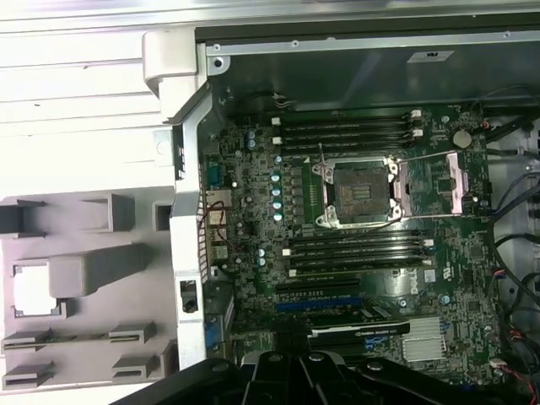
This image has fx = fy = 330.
Input: the camera and the surface at (509, 98) less than 0.2m apart?
Output: Nope
Input: the camera and the surface at (18, 347) less than 0.1m apart?
Output: Nope
Input: Is the camera closer to the surface at (92, 235) than to the surface at (315, 366)?
Output: Nope
Input: How far away does the surface at (327, 72) sit from the point where this was shot? I need it in metres.
Output: 0.264m
Input: I'm wondering how far the surface at (509, 98) is from the surface at (18, 347). I need it in metres.
Output: 0.580m
Input: What's the range from the camera to the surface at (516, 159)? I need it in metres.
Output: 0.380m
